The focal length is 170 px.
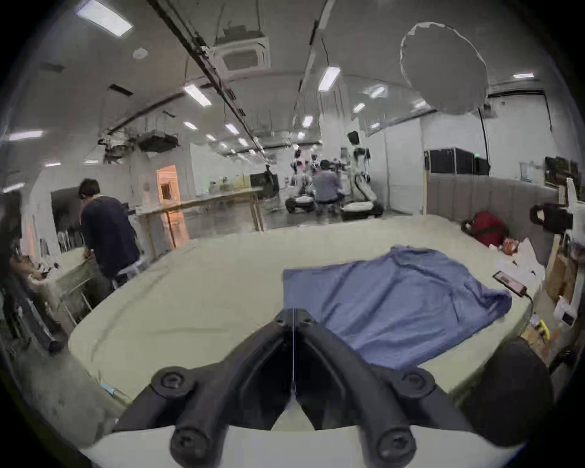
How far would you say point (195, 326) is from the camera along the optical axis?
15.30 inches

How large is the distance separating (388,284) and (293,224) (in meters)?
2.779

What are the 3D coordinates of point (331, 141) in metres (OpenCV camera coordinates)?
(1.353, -3.217, 5.358)

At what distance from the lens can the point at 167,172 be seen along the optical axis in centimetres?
578.1

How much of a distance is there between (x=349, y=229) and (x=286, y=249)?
42.1 cm

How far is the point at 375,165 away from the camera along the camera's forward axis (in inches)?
141.68

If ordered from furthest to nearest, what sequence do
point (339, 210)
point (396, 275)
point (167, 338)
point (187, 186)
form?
point (187, 186), point (339, 210), point (396, 275), point (167, 338)

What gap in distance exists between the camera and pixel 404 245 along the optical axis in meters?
0.680

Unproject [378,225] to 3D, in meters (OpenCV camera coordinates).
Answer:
(0.542, -0.055, 1.006)

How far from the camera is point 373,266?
1.858 ft

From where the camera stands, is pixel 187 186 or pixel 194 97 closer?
pixel 194 97

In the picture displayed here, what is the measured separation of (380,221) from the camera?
1100 mm

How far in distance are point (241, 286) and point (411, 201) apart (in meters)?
3.296

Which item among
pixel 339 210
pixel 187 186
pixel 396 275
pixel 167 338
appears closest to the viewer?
pixel 167 338

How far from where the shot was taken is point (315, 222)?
120.37 inches

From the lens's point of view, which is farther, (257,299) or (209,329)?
(257,299)

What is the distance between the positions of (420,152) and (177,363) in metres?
3.463

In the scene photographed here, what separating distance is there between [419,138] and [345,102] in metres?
4.168

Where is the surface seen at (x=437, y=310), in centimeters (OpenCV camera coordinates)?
(36.8, 19.3, 31.3)

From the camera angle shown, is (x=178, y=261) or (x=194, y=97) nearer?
(x=178, y=261)

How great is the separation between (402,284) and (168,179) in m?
8.192

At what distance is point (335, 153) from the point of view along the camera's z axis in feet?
17.816

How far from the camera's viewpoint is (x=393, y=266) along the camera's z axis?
0.539 metres
